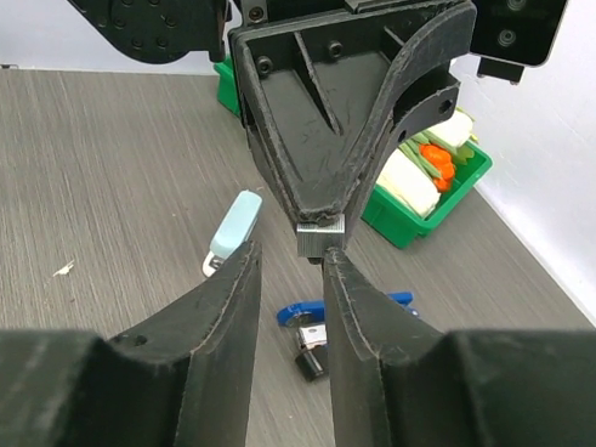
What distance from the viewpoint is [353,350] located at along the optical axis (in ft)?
0.239

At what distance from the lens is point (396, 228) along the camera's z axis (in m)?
0.580

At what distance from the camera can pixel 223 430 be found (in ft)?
0.267

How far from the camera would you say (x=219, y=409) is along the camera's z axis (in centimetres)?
7.5

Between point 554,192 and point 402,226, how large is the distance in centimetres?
26.4

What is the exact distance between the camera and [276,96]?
6.82 inches

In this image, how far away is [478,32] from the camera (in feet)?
0.733

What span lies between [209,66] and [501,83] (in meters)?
0.454

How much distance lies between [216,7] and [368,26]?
0.324 ft

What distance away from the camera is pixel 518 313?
0.595m

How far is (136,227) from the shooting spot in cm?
49.0

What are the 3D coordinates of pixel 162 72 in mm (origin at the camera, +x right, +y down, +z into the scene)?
(-200, -222, 686)

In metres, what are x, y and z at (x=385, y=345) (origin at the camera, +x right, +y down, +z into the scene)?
(0.013, 0.018, 0.073)

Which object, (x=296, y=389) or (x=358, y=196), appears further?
(x=296, y=389)

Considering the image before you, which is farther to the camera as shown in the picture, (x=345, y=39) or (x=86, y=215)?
(x=86, y=215)

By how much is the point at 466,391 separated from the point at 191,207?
1.696ft

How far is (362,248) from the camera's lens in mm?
580

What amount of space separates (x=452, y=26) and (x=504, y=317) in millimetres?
480

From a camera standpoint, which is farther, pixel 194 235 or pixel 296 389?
pixel 194 235

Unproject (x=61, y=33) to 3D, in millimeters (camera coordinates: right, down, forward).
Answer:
(-328, -264, 641)

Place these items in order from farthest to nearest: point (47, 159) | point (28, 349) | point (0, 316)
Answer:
1. point (47, 159)
2. point (0, 316)
3. point (28, 349)

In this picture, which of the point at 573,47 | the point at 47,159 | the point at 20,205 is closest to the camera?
the point at 20,205

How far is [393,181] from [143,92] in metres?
0.356
